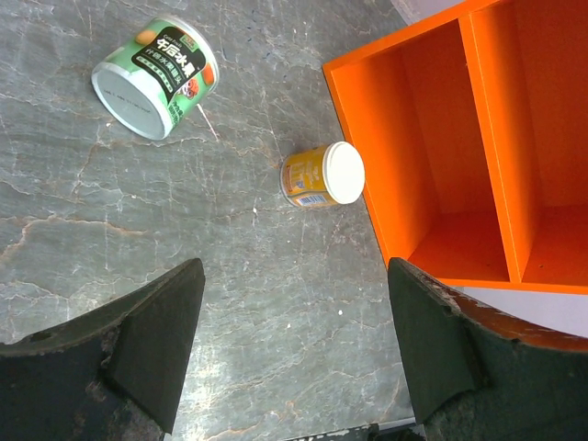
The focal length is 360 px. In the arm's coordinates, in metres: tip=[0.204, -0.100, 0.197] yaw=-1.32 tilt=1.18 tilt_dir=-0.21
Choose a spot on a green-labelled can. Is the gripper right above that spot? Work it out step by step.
Green-labelled can: at (156, 78)
Where the gripper would land: (117, 262)
Gap right in the image ≈ -0.004 m
Gap up in the image ≈ 0.125 m
Image right, in the arm's axes = (cos(yaw), sin(yaw)) = (cos(-1.32), sin(-1.32)) = (0.248, -0.969)
Image up, in the arm's axes = (-sin(yaw), cos(yaw)) = (0.969, 0.248)
Move = gap right × image right + gap up × image up = -0.004 × (0.248, -0.969) + 0.125 × (0.969, 0.248) = (0.120, 0.035) m
Target = tip + move = (0.204, -0.100) + (0.120, 0.035) = (0.324, -0.065) m
Length of the move = √(0.120² + 0.035²) = 0.125 m
Lined up (within 0.02 m)? 0.125 ≥ 0.02, so no
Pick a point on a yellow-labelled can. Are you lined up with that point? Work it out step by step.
Yellow-labelled can: at (322, 174)
Where the gripper would land: (117, 262)
Gap right in the image ≈ 0.173 m
Gap up in the image ≈ 0.087 m
Image right, in the arm's axes = (cos(yaw), sin(yaw)) = (cos(-1.32), sin(-1.32)) = (0.248, -0.969)
Image up, in the arm's axes = (-sin(yaw), cos(yaw)) = (0.969, 0.248)
Move = gap right × image right + gap up × image up = 0.173 × (0.248, -0.969) + 0.087 × (0.969, 0.248) = (0.127, -0.146) m
Target = tip + move = (0.204, -0.100) + (0.127, -0.146) = (0.331, -0.246) m
Length of the move = √(0.127² + (-0.146)²) = 0.194 m
Lined up (within 0.02 m)? 0.194 ≥ 0.02, so no
